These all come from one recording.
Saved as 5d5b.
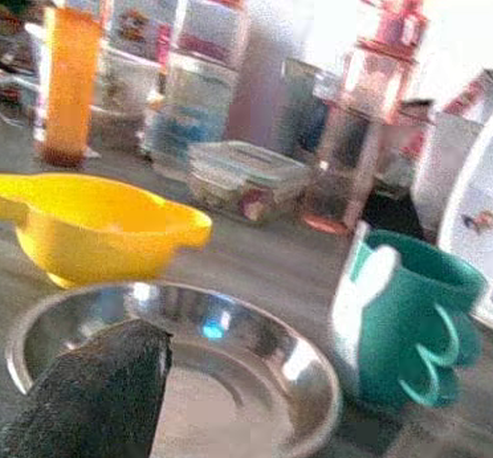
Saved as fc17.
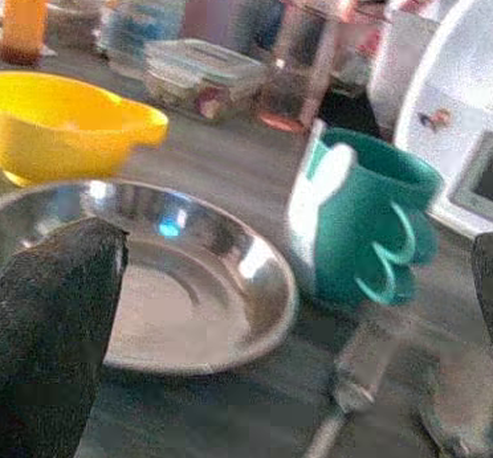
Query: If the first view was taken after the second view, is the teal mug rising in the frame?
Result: no
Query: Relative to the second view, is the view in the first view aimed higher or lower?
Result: higher
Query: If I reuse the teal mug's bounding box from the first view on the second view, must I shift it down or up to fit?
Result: up
